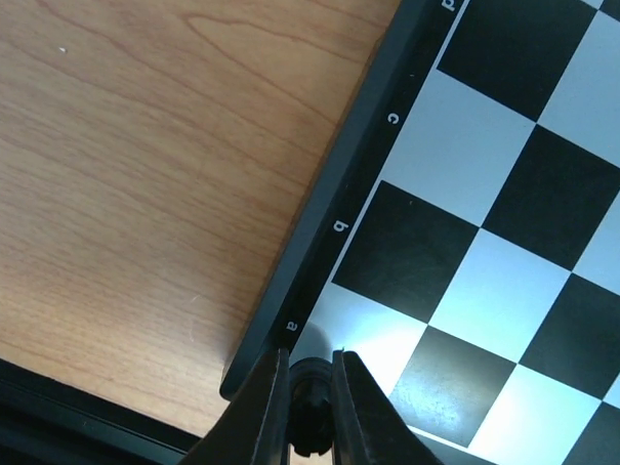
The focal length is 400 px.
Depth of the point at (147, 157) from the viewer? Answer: About 11.9 centimetres
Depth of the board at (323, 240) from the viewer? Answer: About 11.0 centimetres
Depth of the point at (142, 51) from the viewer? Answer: About 11.4 centimetres
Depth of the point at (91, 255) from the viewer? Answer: About 12.3 centimetres
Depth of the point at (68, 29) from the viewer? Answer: About 11.1 centimetres
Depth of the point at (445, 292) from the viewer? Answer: About 11.5 centimetres
